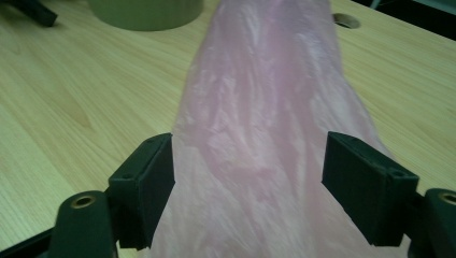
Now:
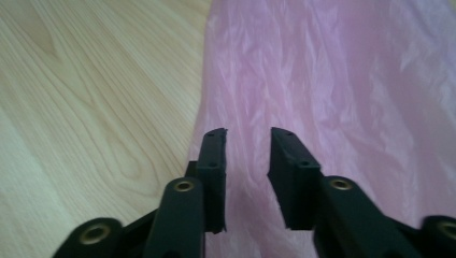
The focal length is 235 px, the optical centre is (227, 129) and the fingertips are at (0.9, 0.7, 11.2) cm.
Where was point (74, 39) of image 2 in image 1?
[103, 114]
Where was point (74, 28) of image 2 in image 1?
[102, 106]
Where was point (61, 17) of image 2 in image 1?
[91, 99]
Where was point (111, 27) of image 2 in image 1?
[128, 102]
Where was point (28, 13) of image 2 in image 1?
[67, 99]
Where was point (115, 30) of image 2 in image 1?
[132, 104]
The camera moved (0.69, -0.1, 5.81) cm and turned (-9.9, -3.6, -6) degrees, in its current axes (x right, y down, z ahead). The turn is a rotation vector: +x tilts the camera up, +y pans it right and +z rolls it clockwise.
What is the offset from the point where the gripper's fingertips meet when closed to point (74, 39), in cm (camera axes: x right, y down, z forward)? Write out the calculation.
Same point in image 1: (103, 114)
Lens distortion: small
Without the rotation = (103, 114) rotated by (9.9, 3.6, 6) degrees = (122, 61)
Shift in x = 122 - 74 = 48 px
Pixels from centre = 122 - 227 = -105 px
Depth = (focal length * move right - pixels from centre * move ahead) / shift = (235 * 0.69 - (-105) * 5.81) / 48 = (162.15 - (-610.05)) / 48 = 772.2 / 48 = 16.1 cm
Right of the camera = (x - centre x) * depth / focal length = (74 - 227) * 16.1 / 235 = -10.5 cm
Down from the camera = (y - centre y) * depth / focal length = (39 - 129) * 16.1 / 235 = -6.2 cm
From the fingertips = (right, down, depth) - fingertips = (-10.5, -6.2, 16.1) - (0.9, 0.7, 11.2) = (-11.4, -6.9, 4.9) cm
Between the fingers? no
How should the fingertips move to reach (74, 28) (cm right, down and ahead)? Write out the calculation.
Same point in image 1: (102, 106)
Lens distortion: small
Without the rotation = (102, 106) rotated by (9.9, 3.6, 6) degrees = (121, 53)
Shift in x = 121 - 74 = 47 px
Pixels from centre = 121 - 227 = -106 px
Depth = (focal length * move right - pixels from centre * move ahead) / shift = (235 * 0.69 - (-106) * 5.81) / 47 = (162.15 - (-615.86)) / 47 = 778.01 / 47 = 16.6 cm
Right of the camera = (x - centre x) * depth / focal length = (74 - 227) * 16.6 / 235 = -10.8 cm
Down from the camera = (y - centre y) * depth / focal length = (28 - 129) * 16.6 / 235 = -7.1 cm
From the fingertips = (right, down, depth) - fingertips = (-10.8, -7.1, 16.6) - (0.9, 0.7, 11.2) = (-11.7, -7.8, 5.4) cm
Between the fingers? no
